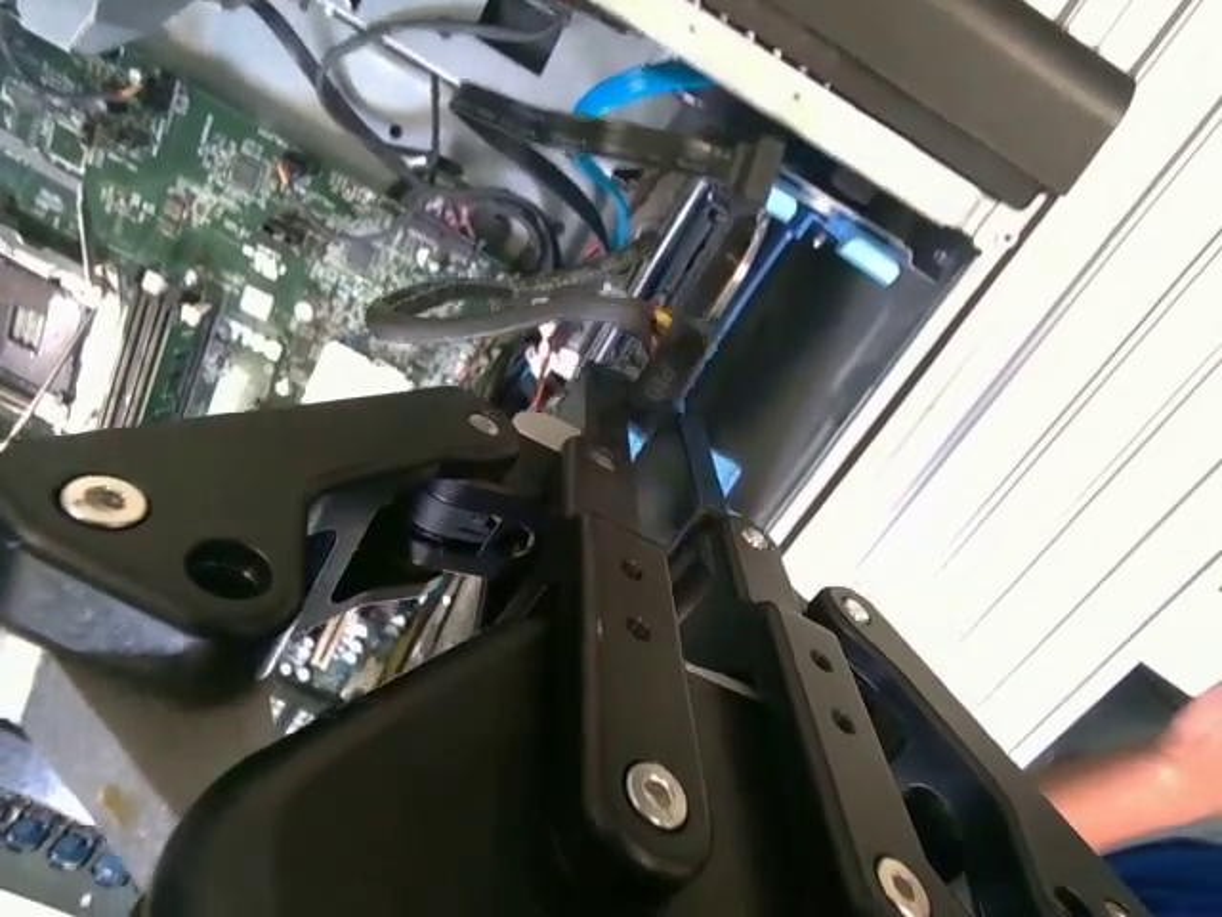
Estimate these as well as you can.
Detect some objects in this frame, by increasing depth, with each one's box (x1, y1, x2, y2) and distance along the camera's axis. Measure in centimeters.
1. blue cable: [575, 61, 710, 248], 18.2 cm
2. black cable: [439, 187, 563, 273], 33.0 cm
3. black cable: [296, 208, 407, 243], 34.0 cm
4. green circuit board: [0, 36, 495, 420], 34.7 cm

